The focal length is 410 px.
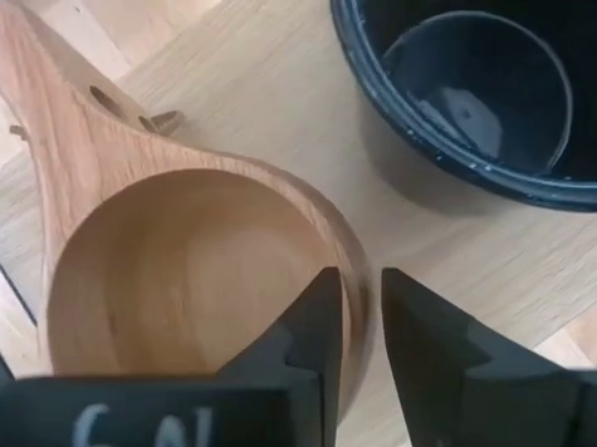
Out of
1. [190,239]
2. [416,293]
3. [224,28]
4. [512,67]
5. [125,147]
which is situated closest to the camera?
[416,293]

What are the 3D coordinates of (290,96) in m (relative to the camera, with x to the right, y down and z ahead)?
(-0.003, -0.058, 0.184)

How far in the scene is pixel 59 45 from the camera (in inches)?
4.86

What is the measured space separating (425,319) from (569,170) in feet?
0.371

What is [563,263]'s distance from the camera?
0.155 metres

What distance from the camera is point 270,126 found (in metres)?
0.184

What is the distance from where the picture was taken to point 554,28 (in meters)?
0.158

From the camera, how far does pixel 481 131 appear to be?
168mm

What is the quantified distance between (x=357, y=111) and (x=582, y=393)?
0.527 feet

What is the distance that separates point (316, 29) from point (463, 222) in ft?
0.361

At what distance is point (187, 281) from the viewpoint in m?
0.141

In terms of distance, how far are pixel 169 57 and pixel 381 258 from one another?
13.5 centimetres

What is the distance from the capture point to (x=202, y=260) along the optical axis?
0.462ft

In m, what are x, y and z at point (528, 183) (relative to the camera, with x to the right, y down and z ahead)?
(0.050, -0.009, 0.084)

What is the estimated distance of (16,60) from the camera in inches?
4.50

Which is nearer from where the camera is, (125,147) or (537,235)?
(125,147)

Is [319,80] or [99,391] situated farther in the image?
[319,80]
